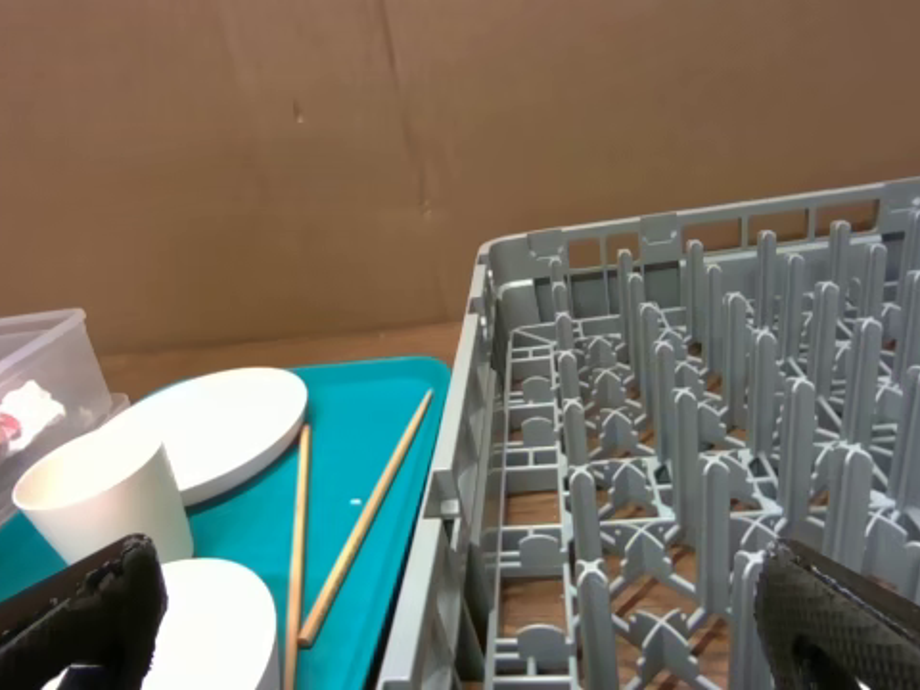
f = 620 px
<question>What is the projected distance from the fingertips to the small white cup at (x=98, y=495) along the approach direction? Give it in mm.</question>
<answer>179 mm or so.</answer>
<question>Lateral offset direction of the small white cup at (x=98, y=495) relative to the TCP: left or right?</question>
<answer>Easy: left.</answer>
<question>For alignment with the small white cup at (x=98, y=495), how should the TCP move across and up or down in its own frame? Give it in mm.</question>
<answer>Move the gripper 183 mm to the left and 130 mm down.</answer>
